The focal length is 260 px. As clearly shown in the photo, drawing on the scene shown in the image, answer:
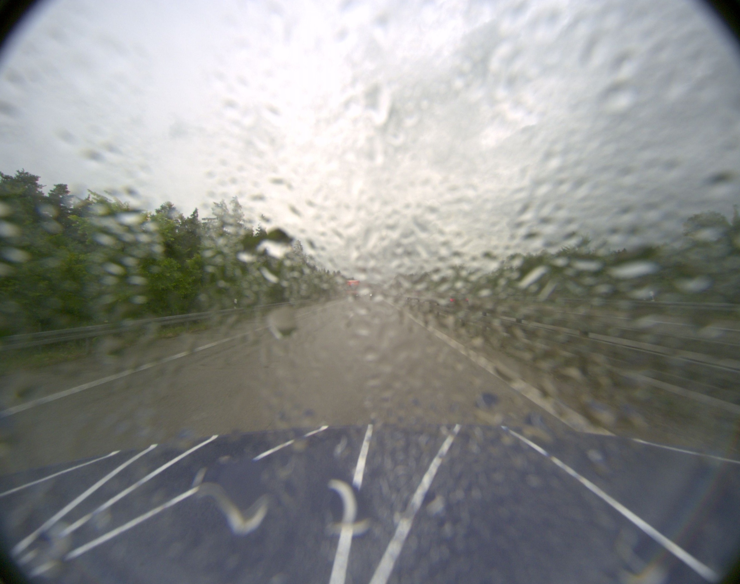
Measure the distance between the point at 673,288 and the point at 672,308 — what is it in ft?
10.8

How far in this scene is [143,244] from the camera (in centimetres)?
1223

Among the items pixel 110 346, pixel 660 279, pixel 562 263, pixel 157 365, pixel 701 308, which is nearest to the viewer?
pixel 157 365

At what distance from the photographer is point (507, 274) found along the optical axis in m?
36.6

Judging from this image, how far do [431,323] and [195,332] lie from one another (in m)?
11.2

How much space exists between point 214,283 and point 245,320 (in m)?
3.87

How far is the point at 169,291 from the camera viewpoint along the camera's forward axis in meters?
13.5

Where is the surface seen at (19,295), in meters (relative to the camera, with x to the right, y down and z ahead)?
(-10.64, 0.02, 7.87)

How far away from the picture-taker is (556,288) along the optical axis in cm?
2731

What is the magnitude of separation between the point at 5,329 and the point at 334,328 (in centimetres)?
1042

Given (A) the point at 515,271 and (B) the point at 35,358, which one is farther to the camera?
(A) the point at 515,271

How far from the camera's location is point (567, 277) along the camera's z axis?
2598 centimetres

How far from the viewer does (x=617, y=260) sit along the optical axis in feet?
68.7

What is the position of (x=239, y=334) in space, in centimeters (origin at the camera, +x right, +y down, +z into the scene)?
(-561, 166, 1107)

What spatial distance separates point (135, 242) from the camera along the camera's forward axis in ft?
41.2

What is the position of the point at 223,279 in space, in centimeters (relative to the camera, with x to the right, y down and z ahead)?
(-1081, -115, 1897)

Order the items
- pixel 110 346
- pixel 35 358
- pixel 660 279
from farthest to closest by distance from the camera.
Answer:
pixel 660 279 > pixel 110 346 > pixel 35 358

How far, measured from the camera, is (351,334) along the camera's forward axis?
9894mm

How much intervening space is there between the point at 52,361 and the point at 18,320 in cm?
258

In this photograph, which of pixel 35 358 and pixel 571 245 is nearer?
pixel 35 358

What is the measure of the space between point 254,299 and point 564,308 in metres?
27.4

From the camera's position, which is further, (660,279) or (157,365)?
(660,279)

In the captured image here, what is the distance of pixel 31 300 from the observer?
25.6 feet
